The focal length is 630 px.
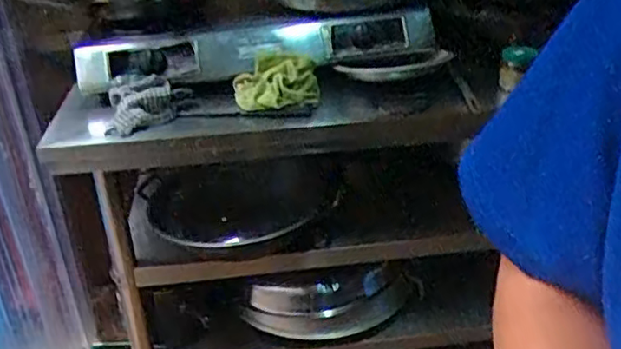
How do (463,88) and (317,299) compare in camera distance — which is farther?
(317,299)

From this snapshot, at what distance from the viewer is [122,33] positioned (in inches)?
42.15

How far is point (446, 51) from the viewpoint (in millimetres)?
1170

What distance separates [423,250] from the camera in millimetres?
1376

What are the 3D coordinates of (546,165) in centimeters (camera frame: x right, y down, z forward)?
(12.2, -0.5, 32.3)

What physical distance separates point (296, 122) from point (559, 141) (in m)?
0.785

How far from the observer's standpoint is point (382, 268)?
1.362 m

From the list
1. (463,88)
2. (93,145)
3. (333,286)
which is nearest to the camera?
(93,145)

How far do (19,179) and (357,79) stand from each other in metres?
0.620

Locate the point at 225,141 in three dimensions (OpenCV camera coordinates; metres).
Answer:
(-0.143, -0.056, 1.062)

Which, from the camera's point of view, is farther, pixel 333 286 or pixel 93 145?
pixel 333 286

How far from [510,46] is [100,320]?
1247mm

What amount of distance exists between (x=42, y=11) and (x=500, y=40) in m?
0.815

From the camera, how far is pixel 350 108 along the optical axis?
1109 mm

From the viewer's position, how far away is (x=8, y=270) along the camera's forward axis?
1.108 metres

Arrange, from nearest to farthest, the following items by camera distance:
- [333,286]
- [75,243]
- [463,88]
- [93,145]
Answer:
[93,145]
[463,88]
[333,286]
[75,243]

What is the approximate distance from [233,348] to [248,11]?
28.13 inches

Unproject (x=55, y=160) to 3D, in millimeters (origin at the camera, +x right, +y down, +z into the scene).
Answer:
(-413, -23, 1018)

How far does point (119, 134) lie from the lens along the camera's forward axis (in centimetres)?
102.6

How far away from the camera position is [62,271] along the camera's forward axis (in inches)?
53.15

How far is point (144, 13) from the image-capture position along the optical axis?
989 millimetres

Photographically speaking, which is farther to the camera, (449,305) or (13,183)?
(449,305)

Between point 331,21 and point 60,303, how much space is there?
81.2cm
